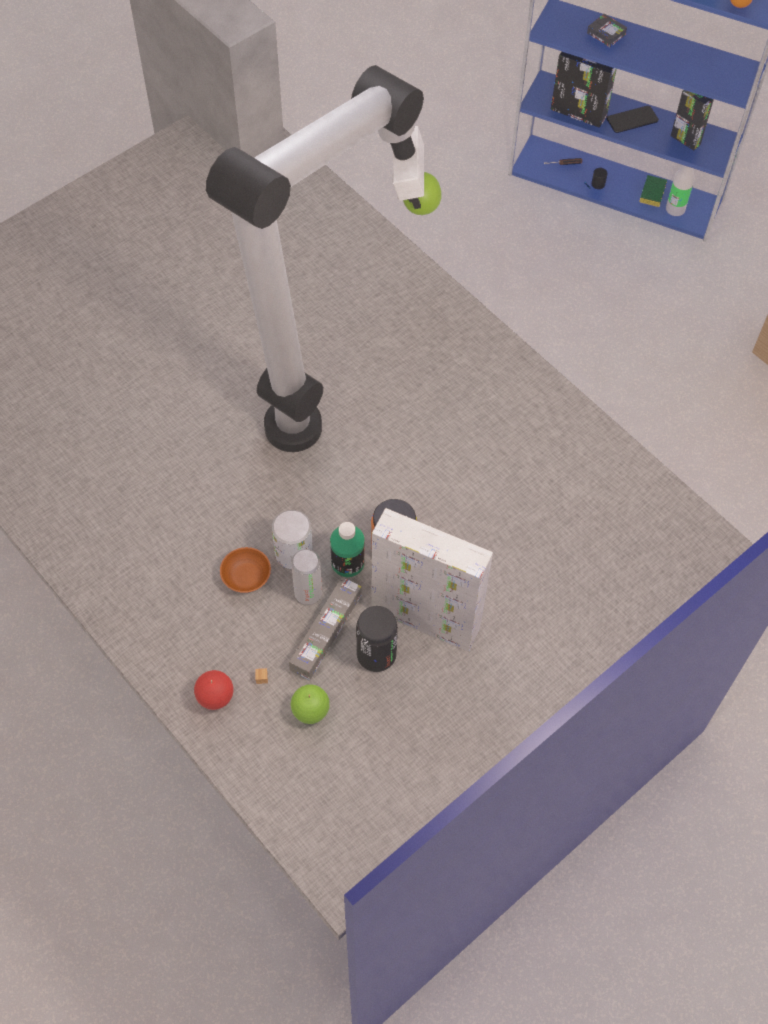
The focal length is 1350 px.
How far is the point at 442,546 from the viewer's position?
229.2 centimetres

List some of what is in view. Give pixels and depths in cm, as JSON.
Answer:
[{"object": "bowl", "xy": [245, 569], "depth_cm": 260.4}]

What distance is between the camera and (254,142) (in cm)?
310.4

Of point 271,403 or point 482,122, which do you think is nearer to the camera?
point 271,403

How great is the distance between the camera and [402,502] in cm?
254.1

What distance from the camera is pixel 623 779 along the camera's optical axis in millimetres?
2930

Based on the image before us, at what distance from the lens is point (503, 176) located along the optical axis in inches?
167.81

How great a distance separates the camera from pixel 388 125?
2.399m

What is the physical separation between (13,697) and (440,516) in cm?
133.4

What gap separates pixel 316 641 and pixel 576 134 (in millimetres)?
2483

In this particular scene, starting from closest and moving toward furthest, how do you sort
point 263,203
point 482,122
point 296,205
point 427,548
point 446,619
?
point 263,203 → point 427,548 → point 446,619 → point 296,205 → point 482,122

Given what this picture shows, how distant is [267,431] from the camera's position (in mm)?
2728

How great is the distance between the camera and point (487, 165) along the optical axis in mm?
4285

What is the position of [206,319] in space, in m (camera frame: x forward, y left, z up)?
(2.908, 0.383, 0.415)

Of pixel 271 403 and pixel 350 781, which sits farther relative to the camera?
pixel 271 403

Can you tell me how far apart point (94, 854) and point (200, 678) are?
969 mm

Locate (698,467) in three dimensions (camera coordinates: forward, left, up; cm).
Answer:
(373.1, -87.1, 12.3)

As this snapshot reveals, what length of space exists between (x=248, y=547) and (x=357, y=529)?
8.81 inches
